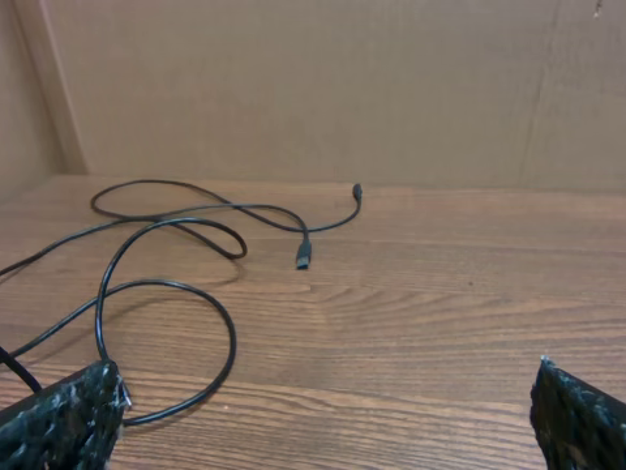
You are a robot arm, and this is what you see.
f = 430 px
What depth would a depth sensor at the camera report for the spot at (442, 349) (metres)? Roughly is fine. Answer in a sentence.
As far as I can tell, the spot at (442, 349) is 0.33 meters from the camera.

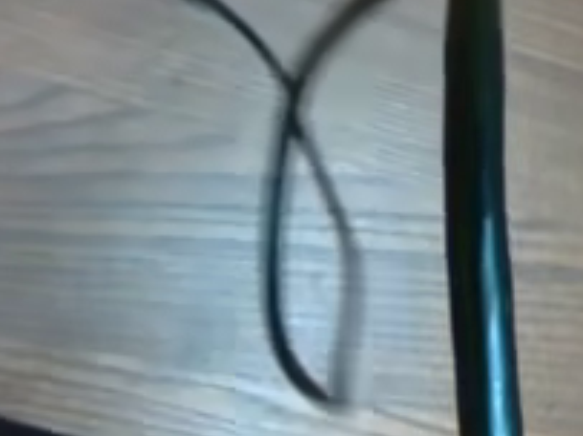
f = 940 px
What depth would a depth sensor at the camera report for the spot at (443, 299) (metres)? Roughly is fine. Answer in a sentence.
As far as I can tell, the spot at (443, 299) is 0.51 meters from the camera.

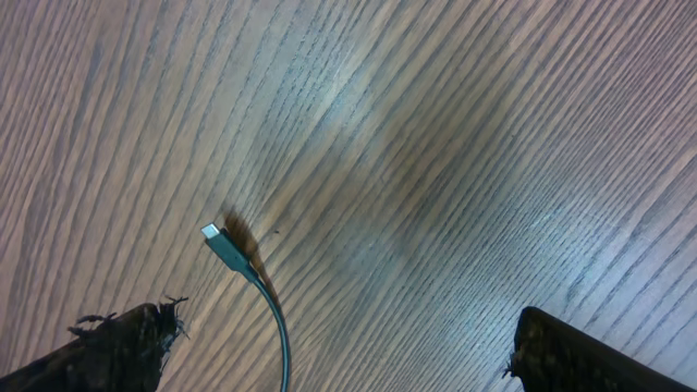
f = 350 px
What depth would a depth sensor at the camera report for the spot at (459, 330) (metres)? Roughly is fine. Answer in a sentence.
As far as I can tell, the spot at (459, 330) is 0.20 meters from the camera.

